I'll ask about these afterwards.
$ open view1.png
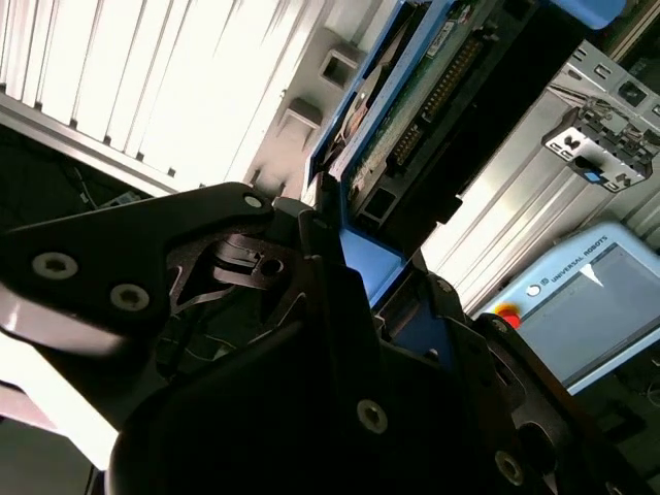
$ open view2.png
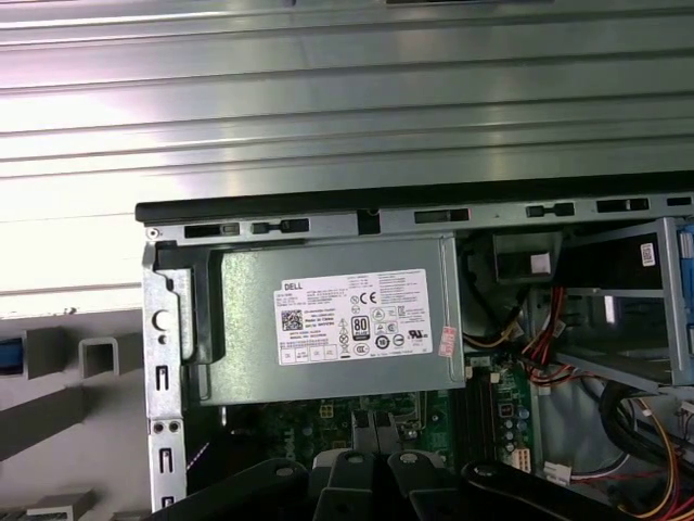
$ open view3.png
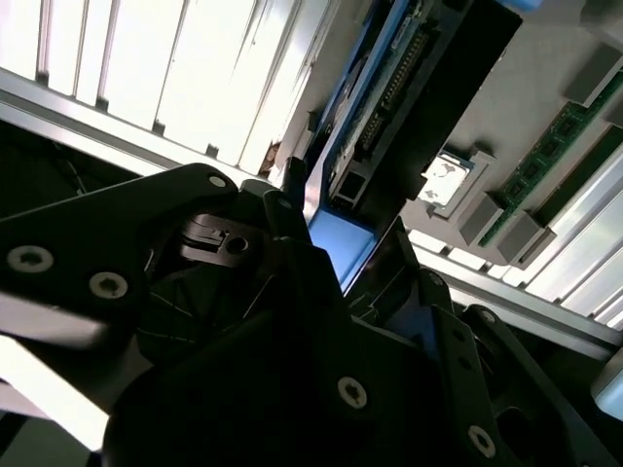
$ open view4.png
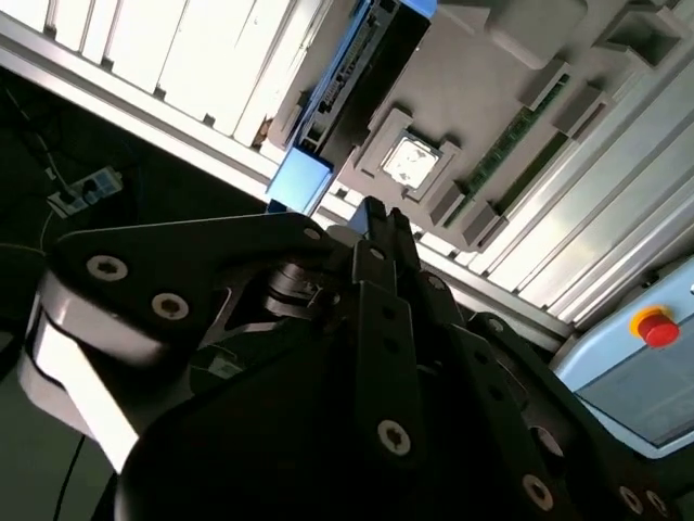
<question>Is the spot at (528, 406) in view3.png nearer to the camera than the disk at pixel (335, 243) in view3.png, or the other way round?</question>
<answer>the spot at (528, 406) in view3.png</answer>
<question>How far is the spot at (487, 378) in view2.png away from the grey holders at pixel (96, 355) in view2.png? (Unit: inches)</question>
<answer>~12.3 inches</answer>
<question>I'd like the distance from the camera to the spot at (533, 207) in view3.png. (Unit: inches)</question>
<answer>~11.1 inches</answer>
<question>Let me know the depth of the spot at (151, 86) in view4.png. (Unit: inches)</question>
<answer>~12.5 inches</answer>
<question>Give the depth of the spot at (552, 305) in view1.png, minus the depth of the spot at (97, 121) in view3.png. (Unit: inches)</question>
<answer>10.6 inches</answer>
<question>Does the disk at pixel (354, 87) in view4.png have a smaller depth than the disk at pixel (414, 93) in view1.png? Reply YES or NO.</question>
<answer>NO</answer>
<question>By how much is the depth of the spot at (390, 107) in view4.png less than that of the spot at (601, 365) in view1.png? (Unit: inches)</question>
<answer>11.0 inches</answer>
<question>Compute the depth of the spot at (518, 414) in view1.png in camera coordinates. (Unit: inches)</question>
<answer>~4.2 inches</answer>
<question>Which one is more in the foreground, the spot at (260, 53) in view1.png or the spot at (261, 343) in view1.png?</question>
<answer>the spot at (261, 343) in view1.png</answer>
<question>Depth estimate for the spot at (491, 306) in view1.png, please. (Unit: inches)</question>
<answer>~21.2 inches</answer>
